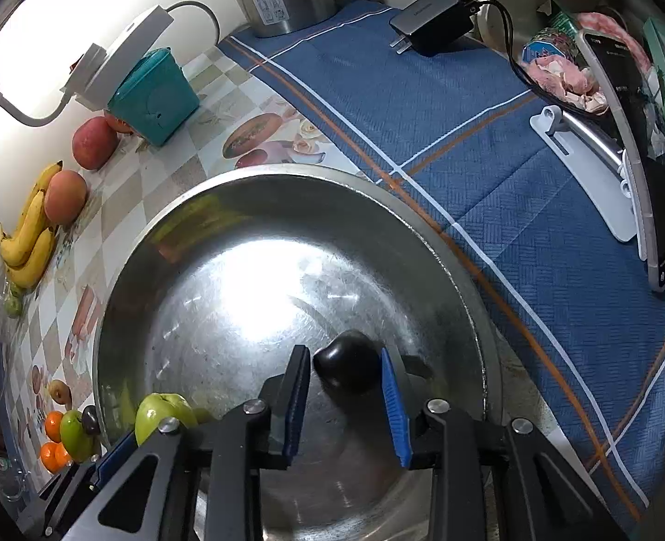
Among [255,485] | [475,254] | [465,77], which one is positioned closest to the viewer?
[255,485]

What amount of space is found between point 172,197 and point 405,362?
21.1 centimetres

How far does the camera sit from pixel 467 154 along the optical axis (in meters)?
0.156

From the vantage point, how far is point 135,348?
15.9cm

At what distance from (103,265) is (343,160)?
23.8 centimetres

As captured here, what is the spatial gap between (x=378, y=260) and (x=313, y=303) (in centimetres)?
4.1

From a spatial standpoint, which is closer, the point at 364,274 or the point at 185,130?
the point at 364,274

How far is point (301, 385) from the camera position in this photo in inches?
3.73

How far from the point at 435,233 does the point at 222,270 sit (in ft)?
0.412

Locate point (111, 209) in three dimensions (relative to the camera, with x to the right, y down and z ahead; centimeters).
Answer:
(-23.7, -6.7, 23.1)

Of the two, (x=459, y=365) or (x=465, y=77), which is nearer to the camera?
(x=459, y=365)

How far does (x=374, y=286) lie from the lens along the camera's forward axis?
14.1cm

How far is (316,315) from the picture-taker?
146mm

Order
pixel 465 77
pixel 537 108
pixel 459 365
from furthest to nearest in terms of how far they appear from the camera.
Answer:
pixel 465 77 > pixel 537 108 > pixel 459 365

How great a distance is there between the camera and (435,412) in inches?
2.81

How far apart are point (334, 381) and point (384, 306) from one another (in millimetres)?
45

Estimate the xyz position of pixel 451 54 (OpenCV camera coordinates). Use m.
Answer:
(0.110, -0.206, 0.193)

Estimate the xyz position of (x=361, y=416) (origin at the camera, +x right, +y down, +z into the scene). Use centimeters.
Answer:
(1.4, 7.1, 12.5)

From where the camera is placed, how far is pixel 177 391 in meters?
0.152

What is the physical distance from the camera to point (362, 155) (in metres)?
0.172

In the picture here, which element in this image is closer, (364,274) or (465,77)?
(364,274)

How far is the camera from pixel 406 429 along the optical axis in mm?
68

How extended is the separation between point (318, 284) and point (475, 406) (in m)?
0.098
